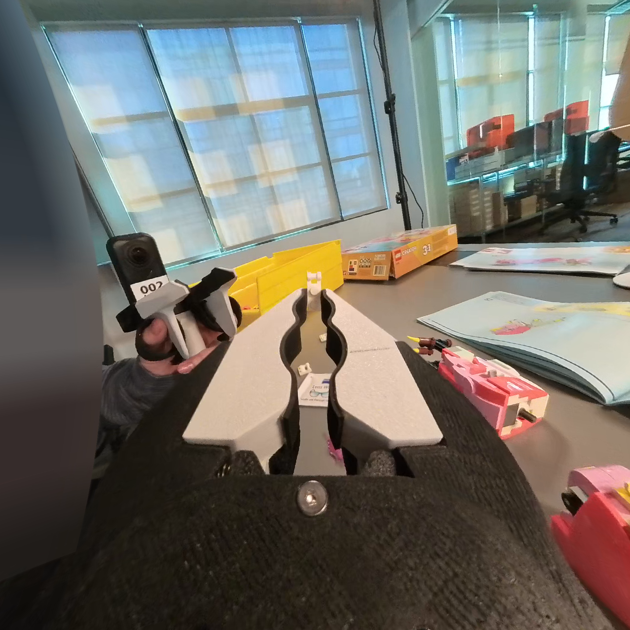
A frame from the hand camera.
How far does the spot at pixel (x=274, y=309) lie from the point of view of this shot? roughly 0.11m
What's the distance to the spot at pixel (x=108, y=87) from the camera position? roughly 2.30m
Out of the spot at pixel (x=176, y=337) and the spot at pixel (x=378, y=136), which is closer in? the spot at pixel (x=176, y=337)
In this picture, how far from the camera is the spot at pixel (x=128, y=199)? roughly 2.53m
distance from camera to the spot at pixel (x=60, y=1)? roughly 2.01m
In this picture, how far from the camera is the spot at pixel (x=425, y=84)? roughly 3.07m
